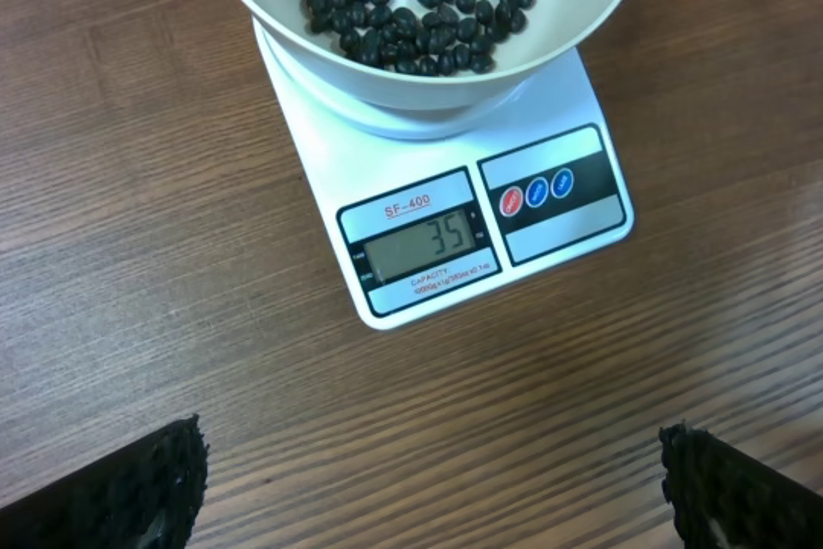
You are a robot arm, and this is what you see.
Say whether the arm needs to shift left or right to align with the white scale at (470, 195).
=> right
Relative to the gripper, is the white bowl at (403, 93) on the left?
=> yes
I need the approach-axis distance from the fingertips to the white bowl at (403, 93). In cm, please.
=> 11.3 cm
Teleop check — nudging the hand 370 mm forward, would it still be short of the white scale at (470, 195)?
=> no
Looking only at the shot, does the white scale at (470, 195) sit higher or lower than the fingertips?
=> higher
